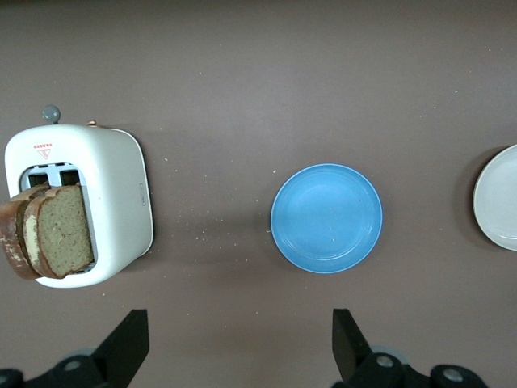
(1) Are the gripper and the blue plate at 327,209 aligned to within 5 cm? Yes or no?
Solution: no
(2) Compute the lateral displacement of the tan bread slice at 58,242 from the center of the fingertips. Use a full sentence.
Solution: I need to move sideways to line up with the tan bread slice at 58,242, and the move is 23.3 cm left.
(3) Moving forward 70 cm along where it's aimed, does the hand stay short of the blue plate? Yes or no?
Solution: no
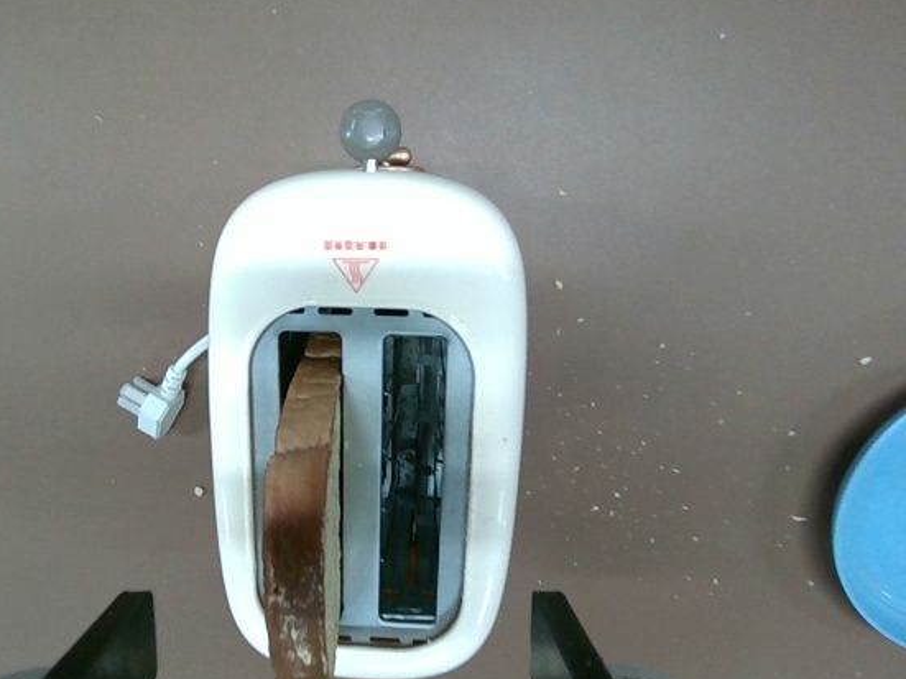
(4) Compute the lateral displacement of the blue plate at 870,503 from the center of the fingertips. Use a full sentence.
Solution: I need to move sideways to line up with the blue plate, and the move is 32.1 cm right.
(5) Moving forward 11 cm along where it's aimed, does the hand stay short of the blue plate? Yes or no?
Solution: yes
